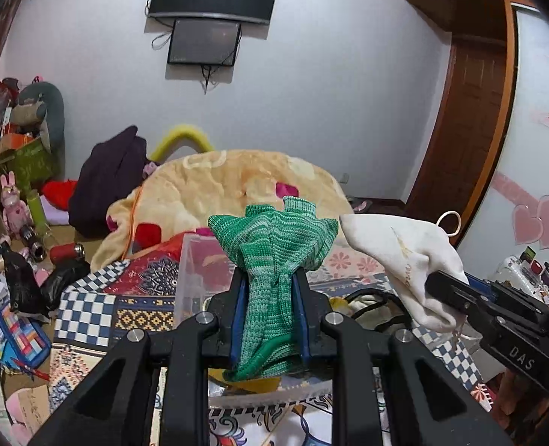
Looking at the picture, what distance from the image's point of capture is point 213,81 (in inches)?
46.76

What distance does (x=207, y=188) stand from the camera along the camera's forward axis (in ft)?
2.253

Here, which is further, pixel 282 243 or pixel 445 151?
pixel 445 151

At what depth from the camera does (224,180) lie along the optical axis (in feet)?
2.345

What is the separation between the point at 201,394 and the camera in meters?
0.047

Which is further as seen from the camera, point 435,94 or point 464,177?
point 435,94

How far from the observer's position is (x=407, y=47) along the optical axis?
1.284 m

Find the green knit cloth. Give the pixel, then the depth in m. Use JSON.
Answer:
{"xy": [274, 244], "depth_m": 0.114}

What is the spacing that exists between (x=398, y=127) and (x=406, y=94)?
0.327 meters

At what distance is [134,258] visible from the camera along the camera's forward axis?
0.373m

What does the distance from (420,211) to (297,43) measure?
1.905 metres

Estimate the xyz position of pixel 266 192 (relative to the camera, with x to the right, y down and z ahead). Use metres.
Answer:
(-0.024, -0.096, 0.715)

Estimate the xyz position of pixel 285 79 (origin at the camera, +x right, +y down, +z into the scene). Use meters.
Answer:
(0.078, -0.936, 1.294)

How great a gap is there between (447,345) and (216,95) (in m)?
1.532

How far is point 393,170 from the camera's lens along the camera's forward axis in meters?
2.014

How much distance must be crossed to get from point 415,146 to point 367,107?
780 millimetres

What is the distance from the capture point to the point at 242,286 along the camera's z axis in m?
0.102

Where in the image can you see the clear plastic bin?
(192, 274)
